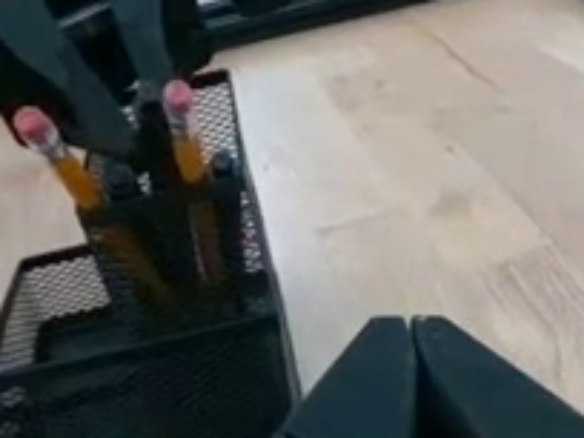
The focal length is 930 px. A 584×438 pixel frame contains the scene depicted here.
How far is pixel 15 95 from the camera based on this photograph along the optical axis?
11.62 inches

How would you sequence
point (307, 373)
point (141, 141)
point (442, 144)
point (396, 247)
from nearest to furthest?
point (141, 141) → point (307, 373) → point (396, 247) → point (442, 144)

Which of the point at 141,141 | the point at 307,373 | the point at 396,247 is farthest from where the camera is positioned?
the point at 396,247

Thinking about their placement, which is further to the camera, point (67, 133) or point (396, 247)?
point (396, 247)

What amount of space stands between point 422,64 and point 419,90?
43 mm

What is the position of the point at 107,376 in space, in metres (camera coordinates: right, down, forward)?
(-0.054, 0.046, 0.277)

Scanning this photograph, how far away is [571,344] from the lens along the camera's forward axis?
0.340 meters

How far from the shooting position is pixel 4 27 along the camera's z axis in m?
0.295

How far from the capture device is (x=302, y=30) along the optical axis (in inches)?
27.82

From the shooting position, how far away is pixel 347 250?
425mm

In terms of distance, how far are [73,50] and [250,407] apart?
0.413ft

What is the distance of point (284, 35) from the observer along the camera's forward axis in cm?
70.5

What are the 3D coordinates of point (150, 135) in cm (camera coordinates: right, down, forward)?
(-4.4, -2.6, 29.0)

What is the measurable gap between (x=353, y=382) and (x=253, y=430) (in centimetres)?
21.3

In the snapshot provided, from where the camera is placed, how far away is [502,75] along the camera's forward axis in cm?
56.6

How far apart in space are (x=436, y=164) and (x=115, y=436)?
9.98 inches

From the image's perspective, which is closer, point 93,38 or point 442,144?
point 93,38

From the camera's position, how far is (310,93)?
1.946 ft

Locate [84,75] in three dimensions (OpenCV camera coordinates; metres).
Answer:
(-0.065, -0.045, 0.292)

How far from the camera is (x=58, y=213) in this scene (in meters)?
0.511

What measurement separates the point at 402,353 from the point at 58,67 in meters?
0.223

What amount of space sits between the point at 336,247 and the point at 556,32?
276 millimetres

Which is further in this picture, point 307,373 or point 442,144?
point 442,144
